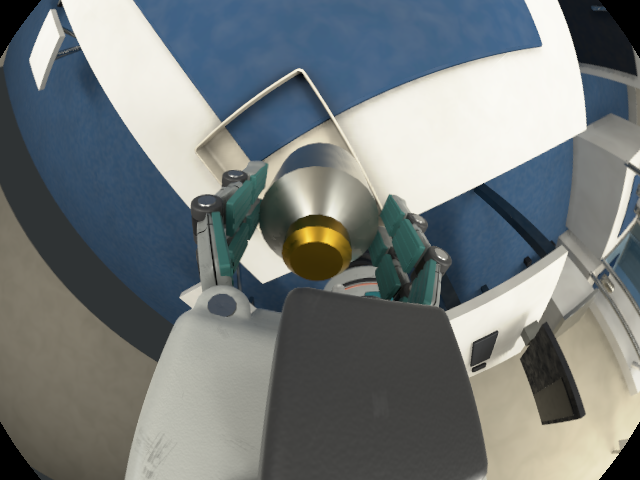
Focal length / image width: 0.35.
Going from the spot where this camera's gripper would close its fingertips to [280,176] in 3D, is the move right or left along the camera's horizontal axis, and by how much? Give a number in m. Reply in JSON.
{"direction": "left", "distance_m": 0.028}

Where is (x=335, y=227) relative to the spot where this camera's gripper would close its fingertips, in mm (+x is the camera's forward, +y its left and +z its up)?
(-25, -7, -9)

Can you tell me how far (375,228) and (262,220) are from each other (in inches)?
3.19

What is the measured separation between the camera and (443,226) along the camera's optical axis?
4.149 ft

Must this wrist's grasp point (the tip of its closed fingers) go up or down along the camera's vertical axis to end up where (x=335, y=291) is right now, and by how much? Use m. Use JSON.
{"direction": "down", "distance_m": 0.025}

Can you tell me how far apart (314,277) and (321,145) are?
119 mm

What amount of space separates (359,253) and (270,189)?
3.16 inches

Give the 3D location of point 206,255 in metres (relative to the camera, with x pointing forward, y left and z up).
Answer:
(0.069, 0.039, -0.005)

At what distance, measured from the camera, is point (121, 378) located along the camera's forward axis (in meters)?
2.40

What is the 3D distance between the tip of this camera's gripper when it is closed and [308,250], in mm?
36

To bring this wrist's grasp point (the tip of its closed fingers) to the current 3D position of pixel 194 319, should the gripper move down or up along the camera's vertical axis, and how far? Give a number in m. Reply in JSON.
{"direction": "down", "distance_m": 0.035}

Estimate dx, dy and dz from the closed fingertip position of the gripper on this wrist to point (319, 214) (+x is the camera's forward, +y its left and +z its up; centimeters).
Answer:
(-1.9, 0.2, -0.1)

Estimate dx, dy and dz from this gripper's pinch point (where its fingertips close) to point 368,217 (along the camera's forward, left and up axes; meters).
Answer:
(-0.003, -0.031, -0.001)

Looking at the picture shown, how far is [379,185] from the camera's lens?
1.162ft

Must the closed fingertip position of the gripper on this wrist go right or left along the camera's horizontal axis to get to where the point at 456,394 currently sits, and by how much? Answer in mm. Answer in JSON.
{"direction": "right", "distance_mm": 19}

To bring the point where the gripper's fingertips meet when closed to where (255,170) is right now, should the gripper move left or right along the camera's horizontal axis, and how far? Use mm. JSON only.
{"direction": "left", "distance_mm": 40}

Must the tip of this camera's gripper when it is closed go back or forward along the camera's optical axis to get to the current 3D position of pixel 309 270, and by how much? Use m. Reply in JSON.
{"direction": "back", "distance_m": 0.018}

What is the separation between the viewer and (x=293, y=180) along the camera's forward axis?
135mm

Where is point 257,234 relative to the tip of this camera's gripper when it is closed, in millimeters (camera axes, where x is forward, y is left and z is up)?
(268, 122, -6)

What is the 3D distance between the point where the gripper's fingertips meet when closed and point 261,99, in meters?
0.23
